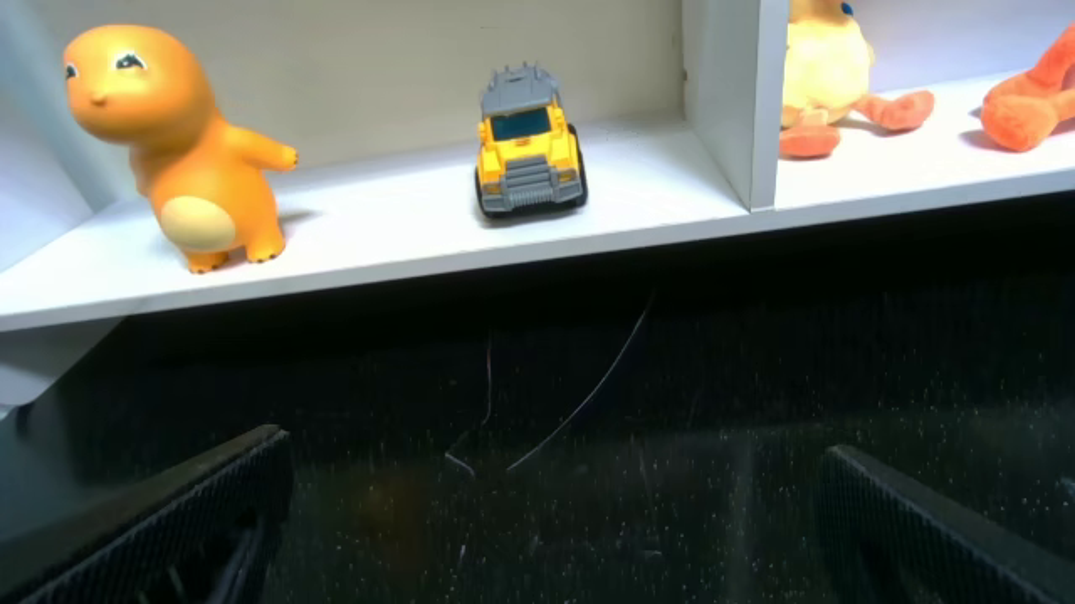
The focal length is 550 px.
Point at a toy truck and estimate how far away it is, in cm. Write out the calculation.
Position in the image: (531, 170)
Edges: (481, 144), (576, 132)
Span in the image = sqrt((576 - 481)**2 + (144 - 132)**2) = 96 px
Real span ~ 5.5 cm
Distance = focal length * real span / span in the image = 550 * 5.5 / 96 = 31.5 cm
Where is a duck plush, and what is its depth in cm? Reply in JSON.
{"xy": [830, 51], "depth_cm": 32.2}
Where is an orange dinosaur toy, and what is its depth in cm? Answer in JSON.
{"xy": [1028, 106], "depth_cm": 27.8}
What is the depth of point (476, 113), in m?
0.446
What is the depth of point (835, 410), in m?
0.281
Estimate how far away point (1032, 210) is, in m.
0.388
